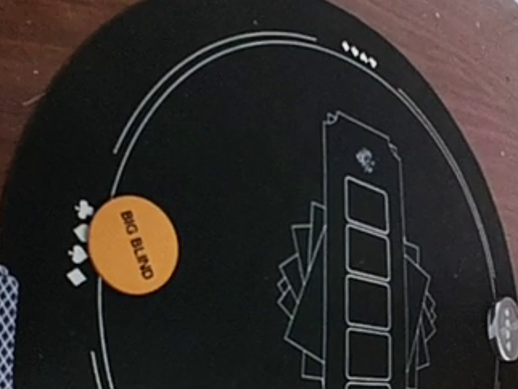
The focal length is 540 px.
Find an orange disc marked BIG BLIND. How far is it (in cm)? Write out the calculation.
Location: (131, 241)
Edge pixels: (133, 196), (133, 294)
Size in the image = 294 - 196 = 98 px
True size ≈ 4.9 cm
Depth = focal length · true size / size in the image = 540 · 4.9 / 98 = 27.0 cm
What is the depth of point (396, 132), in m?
0.426
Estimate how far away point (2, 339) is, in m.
0.190
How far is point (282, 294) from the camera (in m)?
0.318
